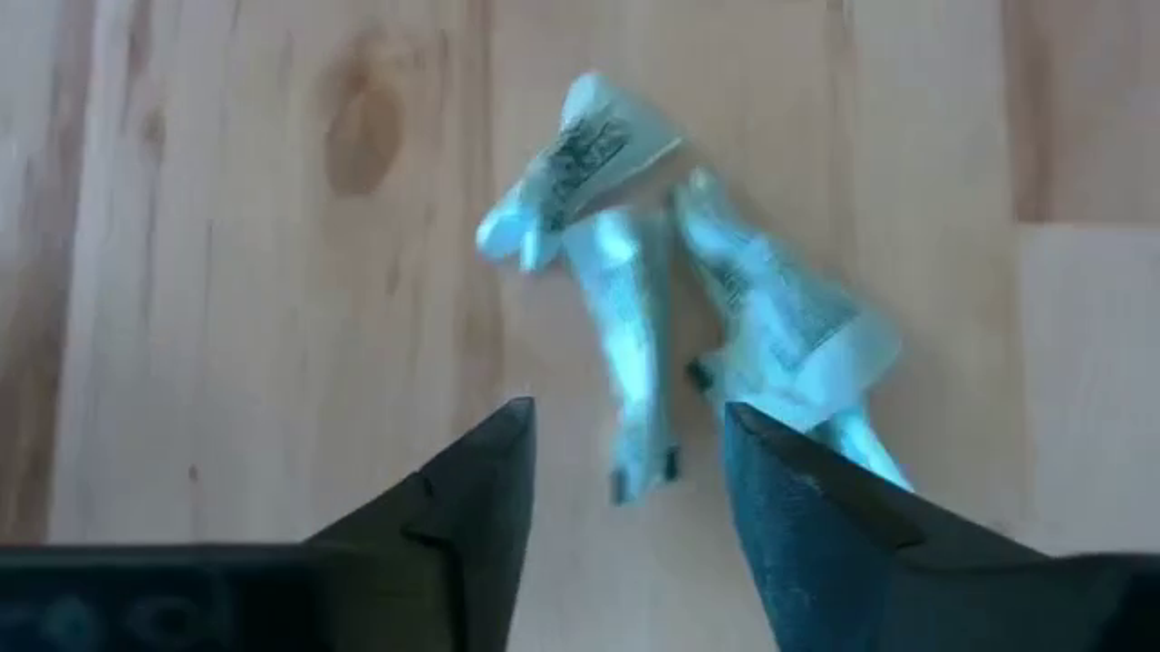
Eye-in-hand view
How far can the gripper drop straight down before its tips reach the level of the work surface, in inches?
1.0
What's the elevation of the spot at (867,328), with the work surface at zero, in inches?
0.6
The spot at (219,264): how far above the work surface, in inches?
0.0
